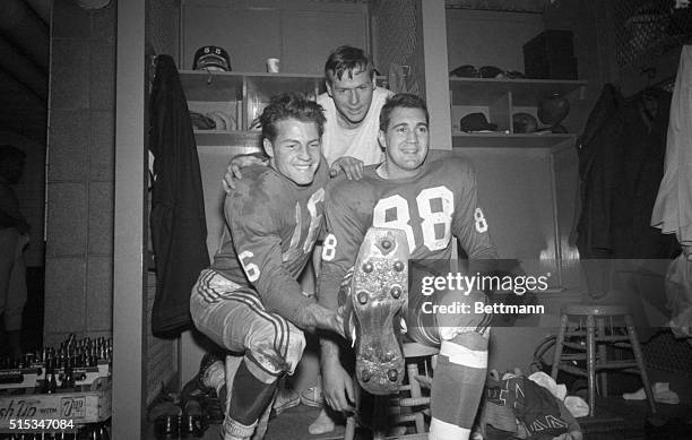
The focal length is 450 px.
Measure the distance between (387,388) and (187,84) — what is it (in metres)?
2.53

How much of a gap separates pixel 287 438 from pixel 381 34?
250 centimetres

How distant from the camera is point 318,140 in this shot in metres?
1.56

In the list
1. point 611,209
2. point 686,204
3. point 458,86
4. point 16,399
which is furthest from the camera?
point 458,86

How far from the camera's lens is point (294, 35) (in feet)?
10.9

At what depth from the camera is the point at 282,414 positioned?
7.90 feet

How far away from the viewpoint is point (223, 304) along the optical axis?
4.78 feet

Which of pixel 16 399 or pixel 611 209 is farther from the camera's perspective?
pixel 611 209

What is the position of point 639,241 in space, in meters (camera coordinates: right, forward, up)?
(1.59, 2.44, -0.12)

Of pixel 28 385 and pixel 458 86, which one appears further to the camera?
pixel 458 86

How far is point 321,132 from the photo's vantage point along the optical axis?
5.23 ft

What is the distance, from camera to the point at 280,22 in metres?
3.32

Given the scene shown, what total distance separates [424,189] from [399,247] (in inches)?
21.4

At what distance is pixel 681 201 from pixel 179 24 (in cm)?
322

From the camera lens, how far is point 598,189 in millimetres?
2615

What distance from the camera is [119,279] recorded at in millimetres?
1658

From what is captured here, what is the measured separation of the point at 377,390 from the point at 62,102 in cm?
270

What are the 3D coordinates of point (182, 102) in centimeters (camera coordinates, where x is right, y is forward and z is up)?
(-84, 232, 61)

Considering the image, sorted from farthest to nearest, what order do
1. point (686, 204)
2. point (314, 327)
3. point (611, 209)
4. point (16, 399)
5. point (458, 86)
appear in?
point (458, 86) > point (611, 209) > point (686, 204) > point (16, 399) > point (314, 327)

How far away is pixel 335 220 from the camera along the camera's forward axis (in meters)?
1.53

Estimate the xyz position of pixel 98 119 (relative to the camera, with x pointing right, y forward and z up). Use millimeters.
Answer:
(-1499, 2732, 611)

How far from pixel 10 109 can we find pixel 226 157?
4228mm
